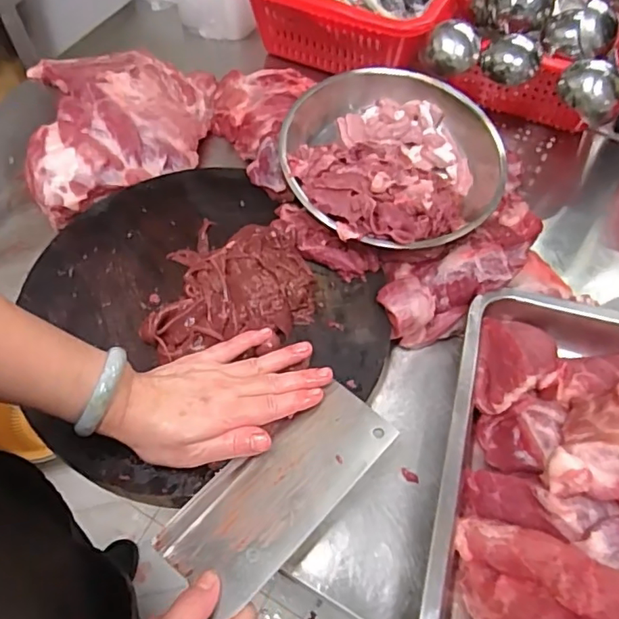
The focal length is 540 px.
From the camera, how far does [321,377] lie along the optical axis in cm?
43.5

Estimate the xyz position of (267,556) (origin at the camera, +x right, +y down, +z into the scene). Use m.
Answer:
(-0.029, 0.167, 0.363)

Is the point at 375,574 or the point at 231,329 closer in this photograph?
the point at 375,574

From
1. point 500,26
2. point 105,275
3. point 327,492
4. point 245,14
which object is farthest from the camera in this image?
point 245,14

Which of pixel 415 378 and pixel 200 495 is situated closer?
pixel 200 495

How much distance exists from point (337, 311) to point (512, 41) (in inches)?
13.39

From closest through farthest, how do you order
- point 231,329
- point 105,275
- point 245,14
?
point 231,329 → point 105,275 → point 245,14

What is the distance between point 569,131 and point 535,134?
0.037m

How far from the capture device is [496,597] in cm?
36.6

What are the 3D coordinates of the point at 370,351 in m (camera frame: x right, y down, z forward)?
(0.052, 0.036, 0.464)

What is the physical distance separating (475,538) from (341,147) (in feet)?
1.210

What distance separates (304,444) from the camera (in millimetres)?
413

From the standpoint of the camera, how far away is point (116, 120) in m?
0.604

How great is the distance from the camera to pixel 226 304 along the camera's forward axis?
462 millimetres

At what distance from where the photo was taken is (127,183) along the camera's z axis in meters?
0.580

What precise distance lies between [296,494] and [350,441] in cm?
5.6

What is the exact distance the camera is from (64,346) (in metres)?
0.366

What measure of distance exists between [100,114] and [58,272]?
209 millimetres

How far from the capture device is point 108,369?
1.236 ft

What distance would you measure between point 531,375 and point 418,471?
0.119 metres

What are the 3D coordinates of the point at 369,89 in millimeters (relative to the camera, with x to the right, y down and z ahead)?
(62, -228, 559)

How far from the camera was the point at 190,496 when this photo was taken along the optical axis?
40.2 cm

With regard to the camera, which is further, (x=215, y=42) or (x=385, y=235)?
(x=215, y=42)
